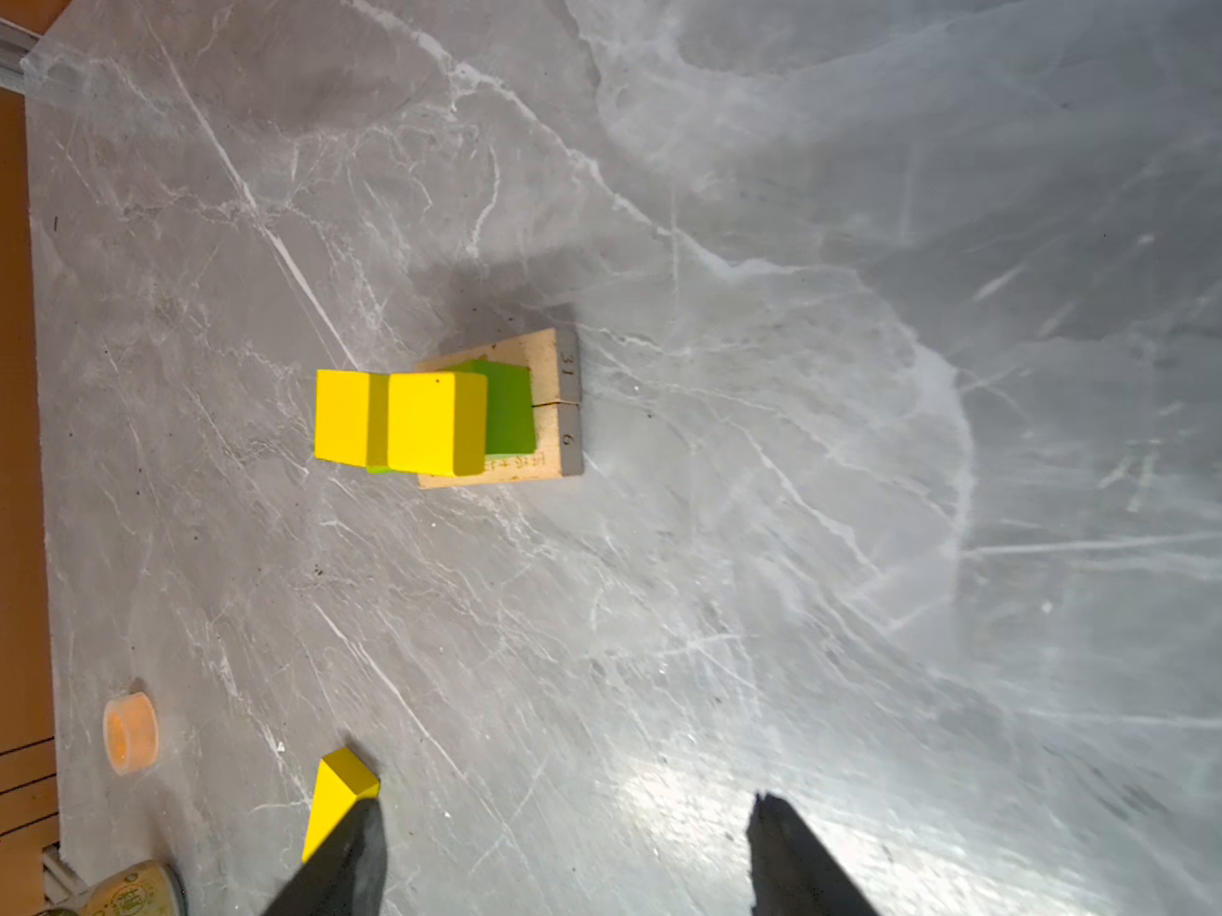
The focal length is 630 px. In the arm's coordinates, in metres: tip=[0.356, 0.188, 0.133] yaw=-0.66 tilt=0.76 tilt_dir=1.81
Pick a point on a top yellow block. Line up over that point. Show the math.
Top yellow block: at (350, 392)
Going straight down, the gripper lands at: (794, 643)
Error right in the picture ≈ -0.132 m
Error up in the picture ≈ 0.074 m
Picture right, in the arm's axes = (cos(yaw), sin(yaw)) = (cos(-0.66), sin(-0.66)) = (0.790, -0.613)
Picture up, in the arm's axes = (-sin(yaw), cos(yaw)) = (0.613, 0.790)
Move = error right × picture right + error up × picture up = -0.132 × (0.790, -0.613) + 0.074 × (0.613, 0.790) = (-0.059, 0.139) m
Goal = tip + move = (0.356, 0.188) + (-0.059, 0.139) = (0.297, 0.327) m
Distance to move = √((-0.059)² + 0.139²) = 0.151 m
Already lined up (within 0.02 m)? 0.151 ≥ 0.02, so no
